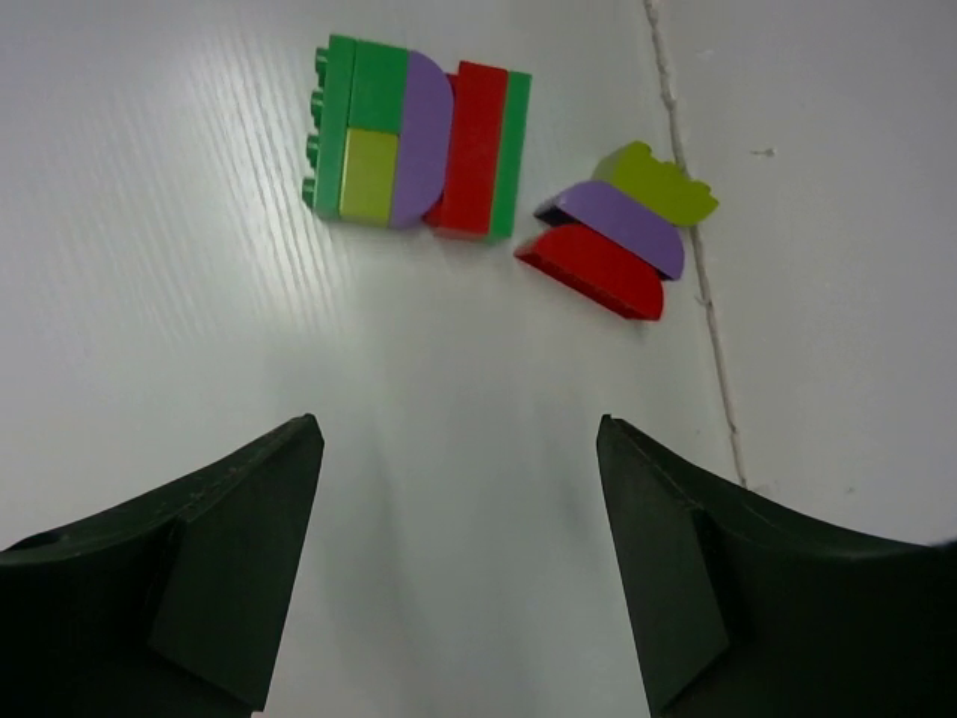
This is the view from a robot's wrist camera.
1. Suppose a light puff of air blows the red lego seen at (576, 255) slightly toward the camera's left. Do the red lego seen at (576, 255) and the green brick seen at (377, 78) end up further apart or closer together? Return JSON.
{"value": "closer together"}
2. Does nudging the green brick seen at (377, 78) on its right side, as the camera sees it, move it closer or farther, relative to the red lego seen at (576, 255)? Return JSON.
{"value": "farther"}
